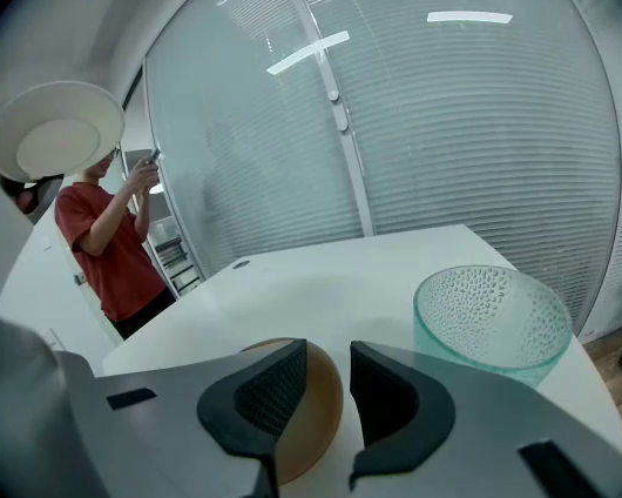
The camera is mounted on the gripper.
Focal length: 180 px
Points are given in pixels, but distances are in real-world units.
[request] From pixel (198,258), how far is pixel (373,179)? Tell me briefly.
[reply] Somewhere around 1.119 metres.
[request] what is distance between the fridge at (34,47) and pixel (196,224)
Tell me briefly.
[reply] I can't spot any fridge.
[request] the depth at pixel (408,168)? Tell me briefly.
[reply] Depth: 0.436 metres.
